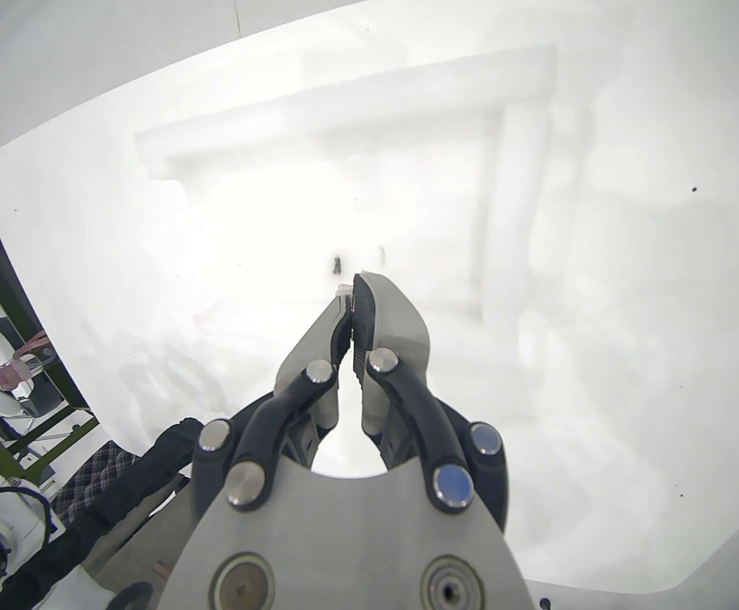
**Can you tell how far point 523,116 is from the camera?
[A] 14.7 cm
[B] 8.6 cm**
A

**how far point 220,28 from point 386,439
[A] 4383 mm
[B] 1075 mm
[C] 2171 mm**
B

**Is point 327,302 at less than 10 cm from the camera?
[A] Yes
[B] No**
B

